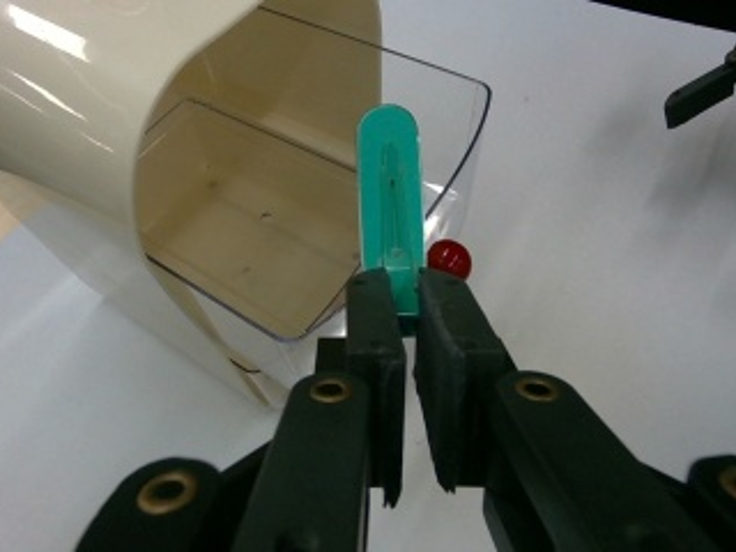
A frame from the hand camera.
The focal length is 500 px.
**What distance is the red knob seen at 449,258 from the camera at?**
0.17 metres

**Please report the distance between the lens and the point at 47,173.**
0.15 metres

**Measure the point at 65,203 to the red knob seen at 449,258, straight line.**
0.13 metres

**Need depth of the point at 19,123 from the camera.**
0.14 metres

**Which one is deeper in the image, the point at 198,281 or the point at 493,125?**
the point at 493,125

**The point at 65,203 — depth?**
0.16 metres

